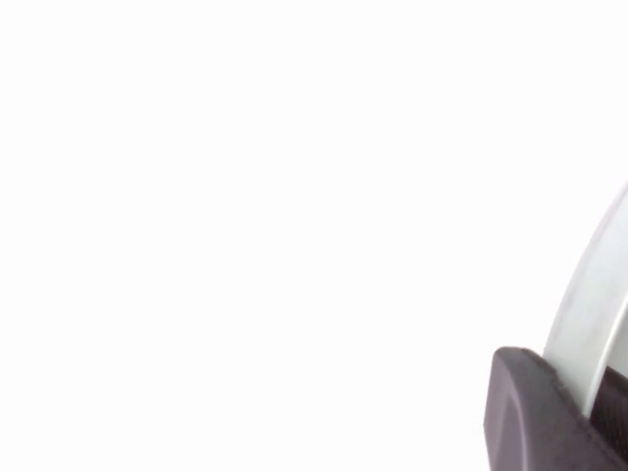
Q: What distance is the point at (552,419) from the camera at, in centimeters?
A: Approx. 8.4cm
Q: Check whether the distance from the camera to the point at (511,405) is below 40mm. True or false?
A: False
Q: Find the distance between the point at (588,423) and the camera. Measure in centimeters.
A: Approx. 8.4cm
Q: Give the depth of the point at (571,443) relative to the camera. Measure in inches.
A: Approx. 3.1in
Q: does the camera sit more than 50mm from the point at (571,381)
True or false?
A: True
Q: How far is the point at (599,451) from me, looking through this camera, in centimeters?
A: Approx. 7.6cm
